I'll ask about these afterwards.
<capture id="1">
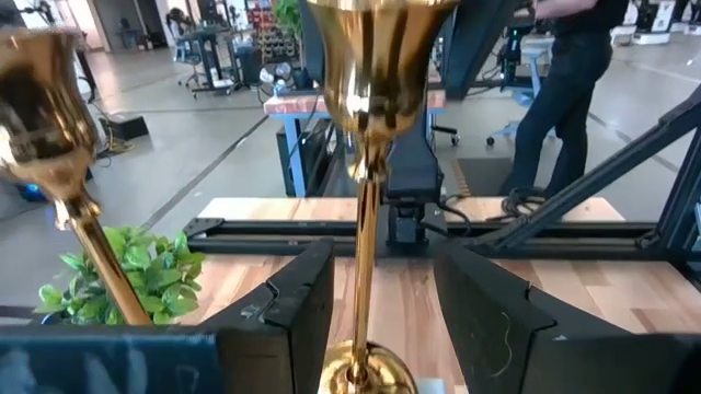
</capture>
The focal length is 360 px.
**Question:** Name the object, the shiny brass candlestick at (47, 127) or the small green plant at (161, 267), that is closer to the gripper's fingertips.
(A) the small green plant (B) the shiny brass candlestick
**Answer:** (B)

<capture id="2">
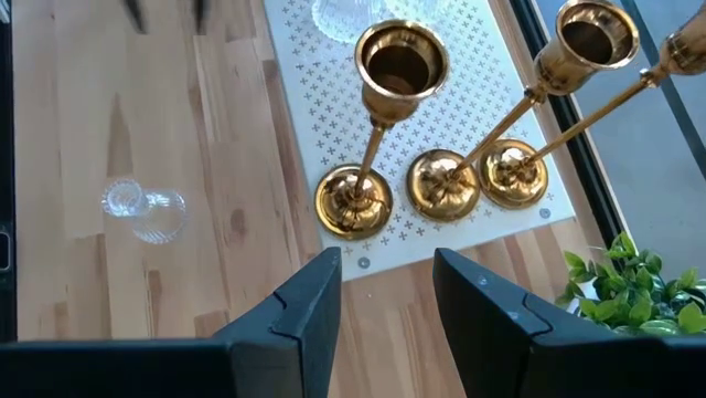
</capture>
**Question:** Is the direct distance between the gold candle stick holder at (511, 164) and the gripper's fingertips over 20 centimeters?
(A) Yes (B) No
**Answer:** (A)

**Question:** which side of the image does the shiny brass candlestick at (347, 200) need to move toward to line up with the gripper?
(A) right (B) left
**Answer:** (A)

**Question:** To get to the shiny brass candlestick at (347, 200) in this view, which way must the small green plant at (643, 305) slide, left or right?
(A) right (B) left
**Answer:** (B)

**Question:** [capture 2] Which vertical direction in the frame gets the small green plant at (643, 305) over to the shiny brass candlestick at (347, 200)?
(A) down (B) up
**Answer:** (B)

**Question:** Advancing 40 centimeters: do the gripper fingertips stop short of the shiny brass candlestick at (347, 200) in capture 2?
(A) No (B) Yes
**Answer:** (A)

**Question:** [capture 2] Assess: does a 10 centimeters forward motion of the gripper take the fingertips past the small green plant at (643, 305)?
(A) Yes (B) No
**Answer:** (B)

